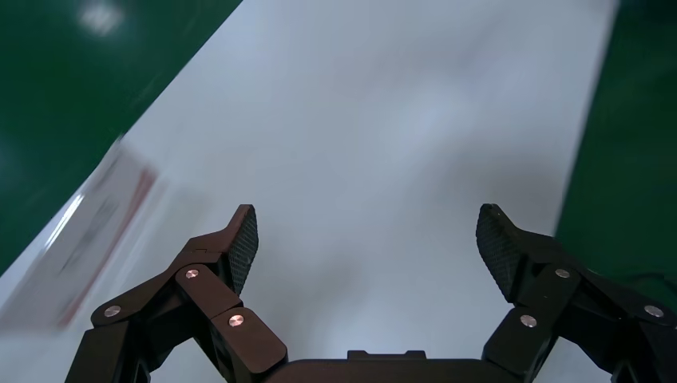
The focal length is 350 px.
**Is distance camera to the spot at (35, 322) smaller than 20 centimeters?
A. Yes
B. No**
B

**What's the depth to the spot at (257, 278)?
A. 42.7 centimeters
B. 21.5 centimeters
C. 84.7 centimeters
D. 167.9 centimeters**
A

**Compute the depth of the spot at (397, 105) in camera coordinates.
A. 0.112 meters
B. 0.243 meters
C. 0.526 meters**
C

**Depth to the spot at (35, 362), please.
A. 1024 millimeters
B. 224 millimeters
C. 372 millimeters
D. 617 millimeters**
C

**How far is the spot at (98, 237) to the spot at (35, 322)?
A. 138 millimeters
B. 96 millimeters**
B

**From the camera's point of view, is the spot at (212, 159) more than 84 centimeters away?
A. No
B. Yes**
A

